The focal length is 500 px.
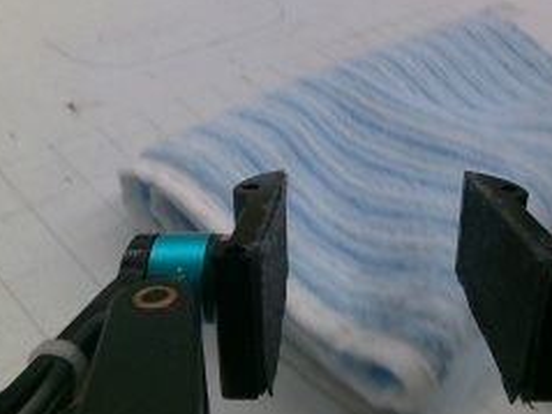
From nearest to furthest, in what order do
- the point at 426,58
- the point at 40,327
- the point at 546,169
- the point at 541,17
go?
1. the point at 40,327
2. the point at 546,169
3. the point at 426,58
4. the point at 541,17

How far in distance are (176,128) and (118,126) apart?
23 millimetres

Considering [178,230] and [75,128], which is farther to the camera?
[75,128]

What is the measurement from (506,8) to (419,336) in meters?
0.40

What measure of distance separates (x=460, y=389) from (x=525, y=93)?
0.19m

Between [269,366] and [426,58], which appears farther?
[426,58]

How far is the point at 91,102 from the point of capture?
216 mm

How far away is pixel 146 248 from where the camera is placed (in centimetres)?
8.1

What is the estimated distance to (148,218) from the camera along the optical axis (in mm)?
171

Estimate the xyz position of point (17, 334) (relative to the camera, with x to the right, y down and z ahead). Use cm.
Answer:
(-6.8, 3.4, 14.1)

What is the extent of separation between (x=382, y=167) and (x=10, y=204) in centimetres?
13.1

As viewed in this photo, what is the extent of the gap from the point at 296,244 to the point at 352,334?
0.04m

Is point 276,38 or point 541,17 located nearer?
point 276,38

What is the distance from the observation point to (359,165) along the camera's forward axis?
19.5 centimetres

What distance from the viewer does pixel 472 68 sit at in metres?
0.27

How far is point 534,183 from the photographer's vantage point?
7.54 inches

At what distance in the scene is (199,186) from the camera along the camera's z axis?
155 mm

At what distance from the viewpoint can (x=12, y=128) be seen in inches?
7.75

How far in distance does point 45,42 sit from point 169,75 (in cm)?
6.0

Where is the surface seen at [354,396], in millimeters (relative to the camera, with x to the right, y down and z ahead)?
(23, 53, 142)

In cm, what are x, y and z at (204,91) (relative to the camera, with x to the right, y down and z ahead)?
(-3.3, -5.4, 23.7)

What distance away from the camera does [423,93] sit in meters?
0.25

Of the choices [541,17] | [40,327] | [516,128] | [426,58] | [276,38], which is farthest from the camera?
[541,17]
